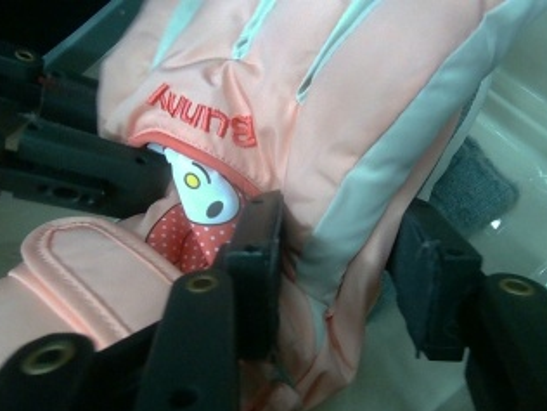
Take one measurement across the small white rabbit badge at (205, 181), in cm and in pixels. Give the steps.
Actual span ≈ 1.2 cm
Edges: (177, 192), (221, 176)
Apparent span = √((221 − 177)² + (192 − 176)²) = 47 px
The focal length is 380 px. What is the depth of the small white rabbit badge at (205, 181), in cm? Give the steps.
Distance from the camera = focal length × actual span / apparent span = 380 × 1.2 / 47 = 9.7 cm
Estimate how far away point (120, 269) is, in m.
0.083
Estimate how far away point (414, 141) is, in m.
0.068
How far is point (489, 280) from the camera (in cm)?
6.8
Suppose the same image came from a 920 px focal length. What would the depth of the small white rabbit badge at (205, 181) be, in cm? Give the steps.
Distance from the camera = focal length × actual span / apparent span = 920 × 1.2 / 47 = 23.5 cm
